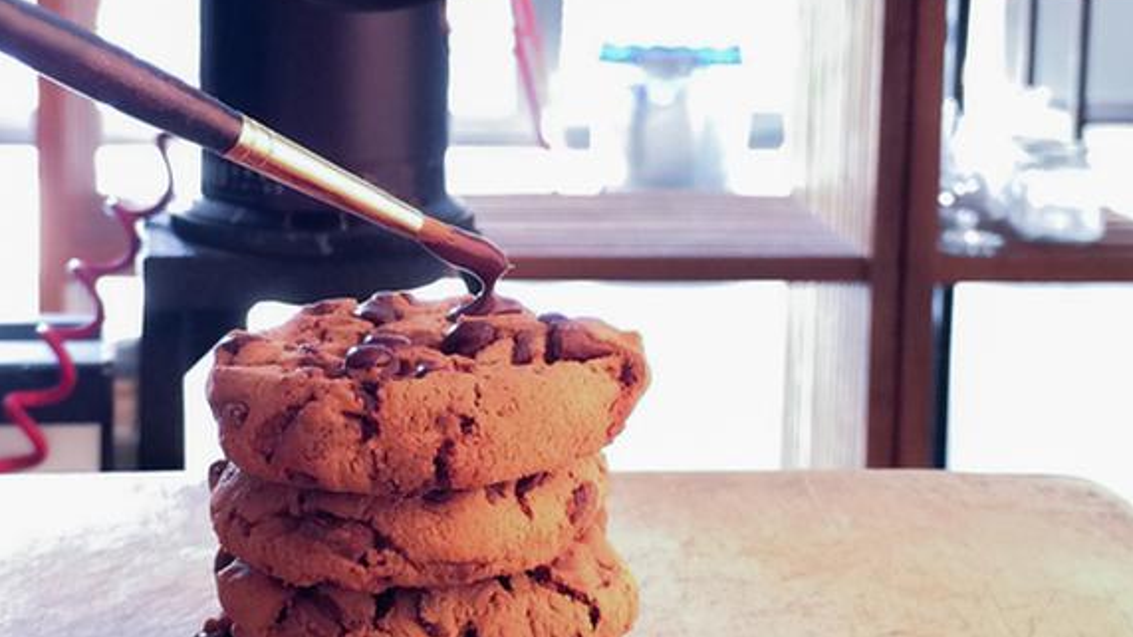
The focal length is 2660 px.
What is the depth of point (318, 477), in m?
0.420
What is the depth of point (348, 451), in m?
0.419
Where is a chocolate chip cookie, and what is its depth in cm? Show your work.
Position in the image: (421, 393)
Opposite edges: (209, 405), (645, 378)
Apparent span = √((645 - 209)² + (405 - 378)²) = 437 px
True span ≈ 7.0 cm
Depth = focal length × true span / apparent span = 2660 × 7.0 / 437 = 42.6 cm
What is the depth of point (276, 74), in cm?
66.3
